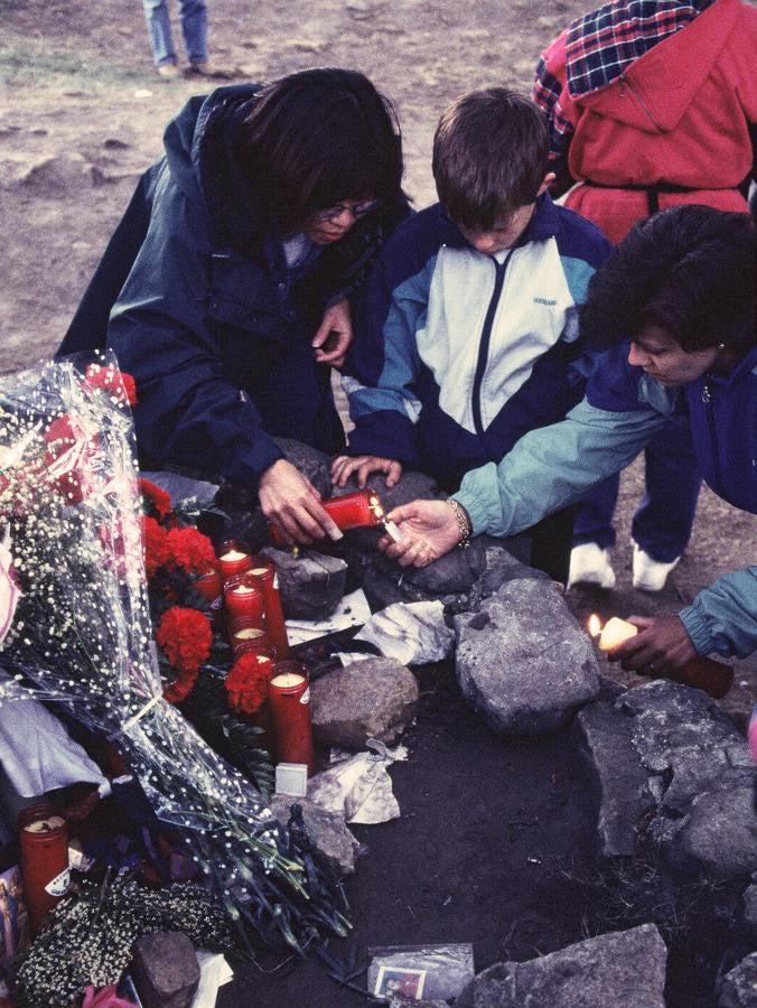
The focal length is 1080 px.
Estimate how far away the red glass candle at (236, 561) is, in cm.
286.3
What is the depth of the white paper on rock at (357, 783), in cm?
260.7
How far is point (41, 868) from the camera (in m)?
2.24
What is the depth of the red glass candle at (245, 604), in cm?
272.3
